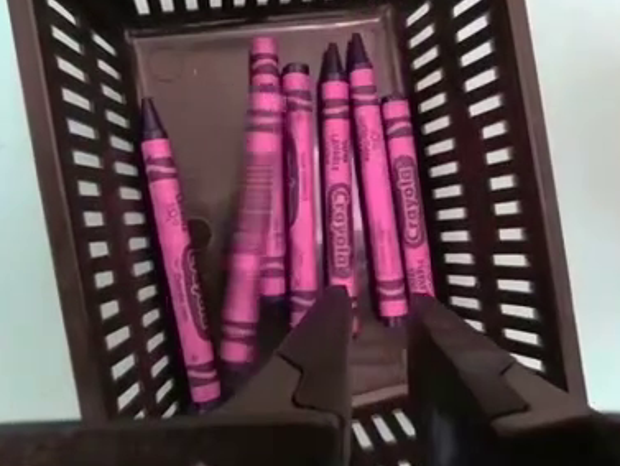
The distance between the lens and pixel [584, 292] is 0.177m.
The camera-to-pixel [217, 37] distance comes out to 0.159m.
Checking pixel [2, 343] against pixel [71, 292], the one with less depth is pixel [71, 292].
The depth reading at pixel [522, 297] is 0.134m.
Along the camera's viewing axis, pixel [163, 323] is 0.149m out.
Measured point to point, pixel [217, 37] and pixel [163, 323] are 0.085m apart.
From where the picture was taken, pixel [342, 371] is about 0.072m away.
